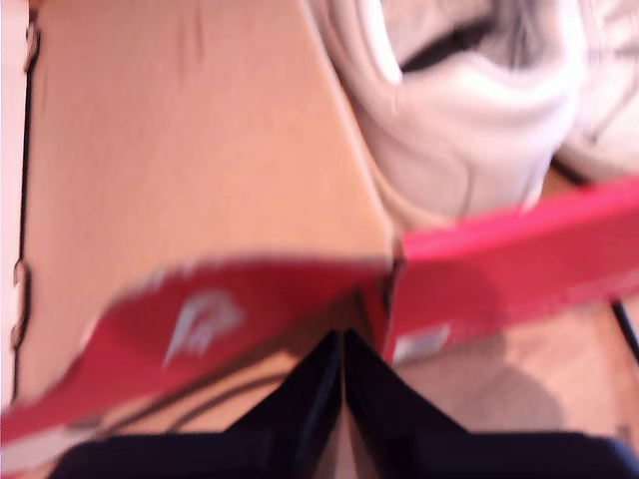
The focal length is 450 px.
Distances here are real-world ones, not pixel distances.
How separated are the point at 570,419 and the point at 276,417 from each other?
0.487 feet

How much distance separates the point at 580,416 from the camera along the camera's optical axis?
18.2 cm

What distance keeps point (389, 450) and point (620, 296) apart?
0.170 meters

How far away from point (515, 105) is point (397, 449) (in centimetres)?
9.8

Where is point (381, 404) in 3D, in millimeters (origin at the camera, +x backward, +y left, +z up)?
(-89, -10, -31)

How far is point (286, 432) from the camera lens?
3.10 inches

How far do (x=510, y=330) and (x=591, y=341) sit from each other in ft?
0.107

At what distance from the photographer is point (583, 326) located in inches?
7.74

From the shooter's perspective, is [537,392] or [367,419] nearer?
[367,419]

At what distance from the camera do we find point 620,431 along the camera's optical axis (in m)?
0.178

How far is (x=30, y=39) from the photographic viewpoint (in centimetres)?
28.8

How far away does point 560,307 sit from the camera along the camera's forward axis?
7.36 inches

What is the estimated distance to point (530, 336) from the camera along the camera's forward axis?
198 millimetres

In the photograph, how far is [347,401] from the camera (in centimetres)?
11.5

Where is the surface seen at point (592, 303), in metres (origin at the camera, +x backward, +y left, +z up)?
(-0.195, -0.112, -0.024)

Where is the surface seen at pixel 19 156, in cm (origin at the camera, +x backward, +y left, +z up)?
(-25.0, 17.2, 5.1)

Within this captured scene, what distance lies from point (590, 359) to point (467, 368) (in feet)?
0.165

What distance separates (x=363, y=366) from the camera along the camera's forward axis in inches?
4.18

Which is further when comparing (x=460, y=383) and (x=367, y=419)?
(x=460, y=383)

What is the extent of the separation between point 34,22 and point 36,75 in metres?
0.059
